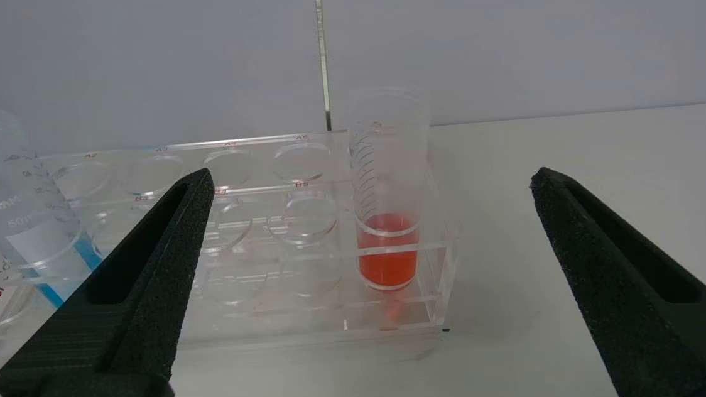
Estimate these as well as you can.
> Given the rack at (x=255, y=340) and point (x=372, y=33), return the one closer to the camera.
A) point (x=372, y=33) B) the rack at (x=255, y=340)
B
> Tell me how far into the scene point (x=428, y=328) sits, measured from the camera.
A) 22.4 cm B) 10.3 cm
A
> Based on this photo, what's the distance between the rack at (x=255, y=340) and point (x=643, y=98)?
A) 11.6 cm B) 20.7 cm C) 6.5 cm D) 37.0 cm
D
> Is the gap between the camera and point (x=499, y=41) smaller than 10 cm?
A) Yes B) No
B
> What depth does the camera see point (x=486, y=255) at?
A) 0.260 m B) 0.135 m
A
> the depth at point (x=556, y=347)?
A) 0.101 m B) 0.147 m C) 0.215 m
C
